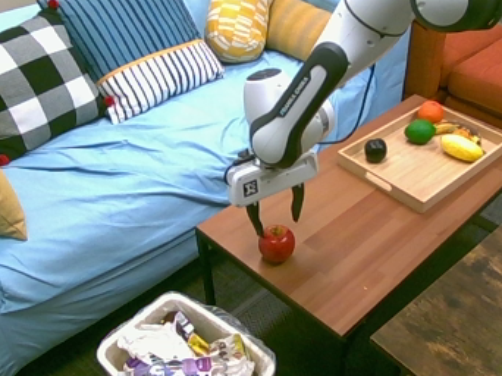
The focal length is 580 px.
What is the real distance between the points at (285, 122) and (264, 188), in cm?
24.2
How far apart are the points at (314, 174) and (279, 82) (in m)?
0.246
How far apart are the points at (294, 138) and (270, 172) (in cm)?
21.2
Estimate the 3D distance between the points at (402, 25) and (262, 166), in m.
0.413
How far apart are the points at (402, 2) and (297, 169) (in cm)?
46.0
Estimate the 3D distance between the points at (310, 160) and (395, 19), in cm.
42.1
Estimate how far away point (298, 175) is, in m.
1.208
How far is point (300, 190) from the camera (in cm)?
123.5
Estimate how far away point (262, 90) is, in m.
1.065
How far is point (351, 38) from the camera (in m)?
0.893
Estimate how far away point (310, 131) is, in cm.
101.3
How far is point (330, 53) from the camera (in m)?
0.894
